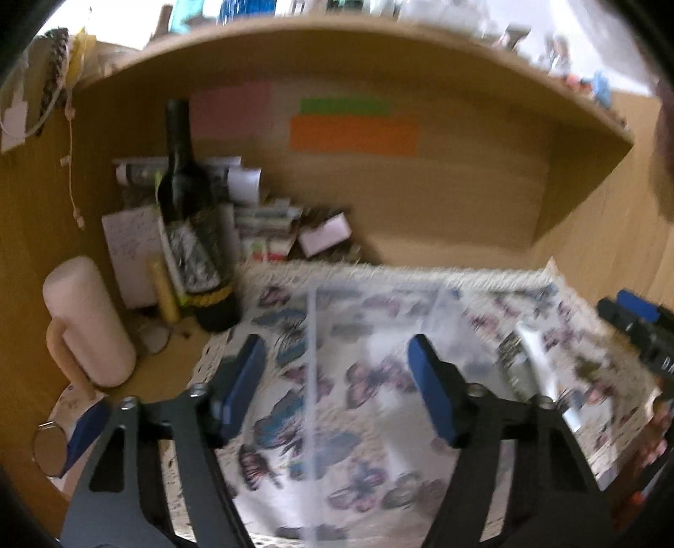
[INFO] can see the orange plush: NO
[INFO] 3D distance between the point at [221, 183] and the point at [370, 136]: 242mm
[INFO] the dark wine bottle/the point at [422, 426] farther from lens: the dark wine bottle
